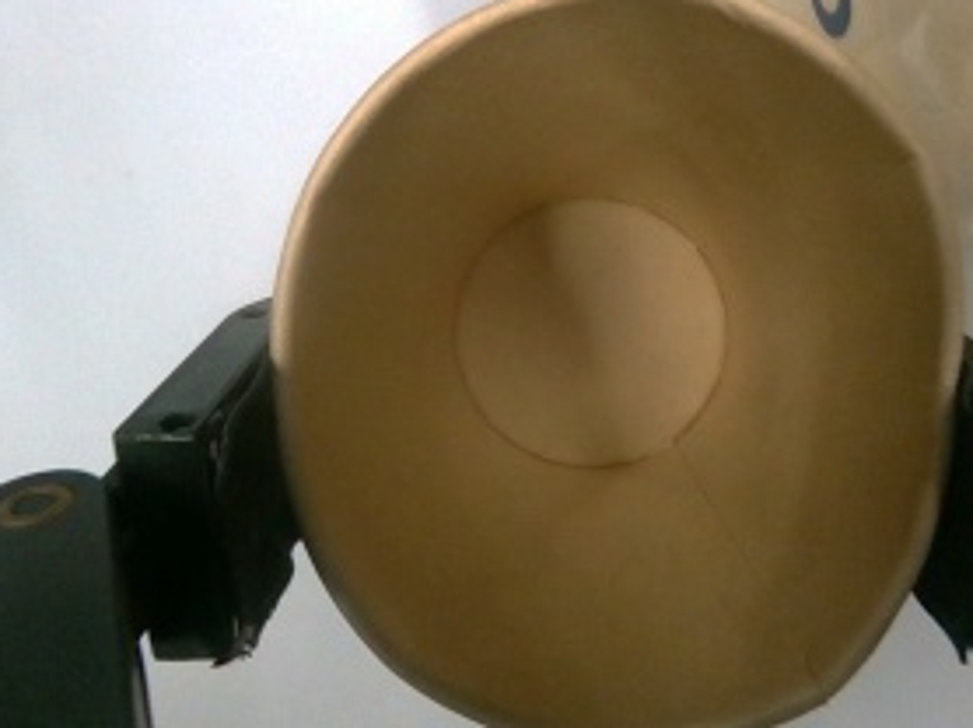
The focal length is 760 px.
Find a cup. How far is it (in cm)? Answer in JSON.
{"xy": [617, 344], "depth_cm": 15.1}
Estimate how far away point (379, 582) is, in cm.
7.7
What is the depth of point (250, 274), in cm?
18.3
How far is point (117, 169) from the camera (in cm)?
18.3
